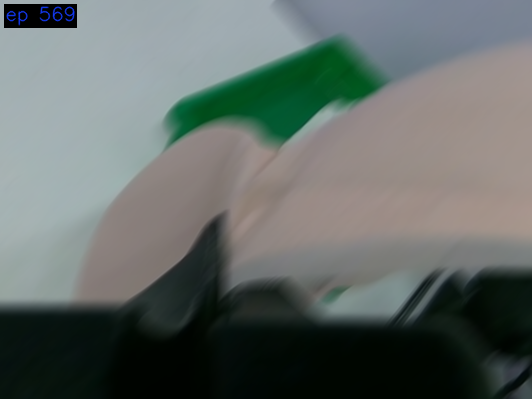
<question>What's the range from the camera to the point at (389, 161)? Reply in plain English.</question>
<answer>10.4 cm, roughly.</answer>
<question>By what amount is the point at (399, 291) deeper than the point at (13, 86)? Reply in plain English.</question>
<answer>It's 13.0 cm deeper.</answer>
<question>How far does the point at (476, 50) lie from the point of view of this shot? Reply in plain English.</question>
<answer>Approximately 63.6 cm.</answer>
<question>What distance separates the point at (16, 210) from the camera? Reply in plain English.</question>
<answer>The depth is 36.1 cm.</answer>
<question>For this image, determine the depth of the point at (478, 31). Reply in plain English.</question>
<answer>Looks like 62.5 cm.</answer>
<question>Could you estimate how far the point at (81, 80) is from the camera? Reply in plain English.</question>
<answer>I'd estimate 46.4 cm.</answer>
